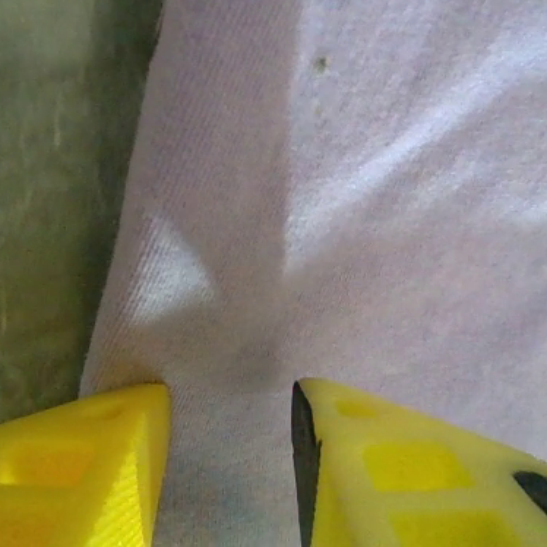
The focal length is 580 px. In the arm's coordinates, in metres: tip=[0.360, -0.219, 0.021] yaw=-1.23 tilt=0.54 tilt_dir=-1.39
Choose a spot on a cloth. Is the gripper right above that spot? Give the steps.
Cloth: pixel (407, 189)
Where the gripper would land: (206, 389)
Gap right in the picture ≈ 0.039 m
Gap up in the picture ≈ 0.029 m
Picture right, in the arm's axes = (cos(yaw), sin(yaw)) = (cos(-1.23), sin(-1.23)) = (0.334, -0.942)
Picture up, in the arm's axes = (-sin(yaw), cos(yaw)) = (0.942, 0.334)
Move = gap right * picture right + gap up * picture up = 0.039 * (0.334, -0.942) + 0.029 * (0.942, 0.334) = (0.040, -0.027) m
Target = tip + move = (0.360, -0.219) + (0.040, -0.027) = (0.400, -0.246) m
Distance to move = sqrt(0.040^2 + (-0.027)^2) = 0.048 m
Lined up (within 0.02 m)? 0.048 >= 0.02, so no
